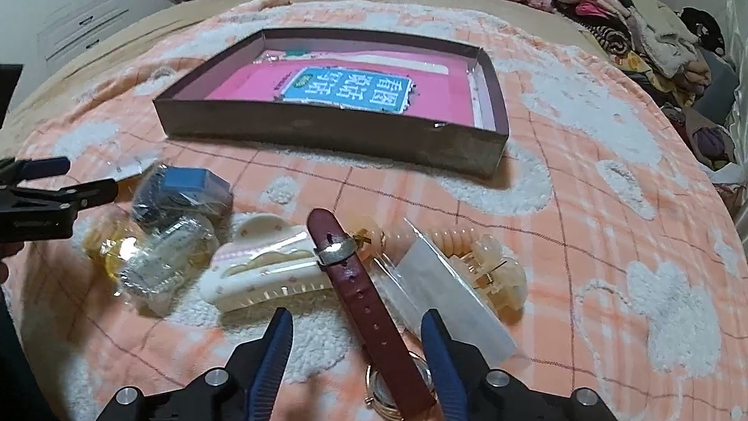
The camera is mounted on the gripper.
### If the shallow brown box at (404, 137) stays put, does the brown-strap watch need a nudge closer to the camera or farther from the camera to meet it?
Farther

### Compared to the shallow brown box at (404, 137), which way vertically is the brown-strap watch in the image, down or up?
Down

### Does the brown-strap watch come in wider than 0.025 meters? Answer yes or no.
No

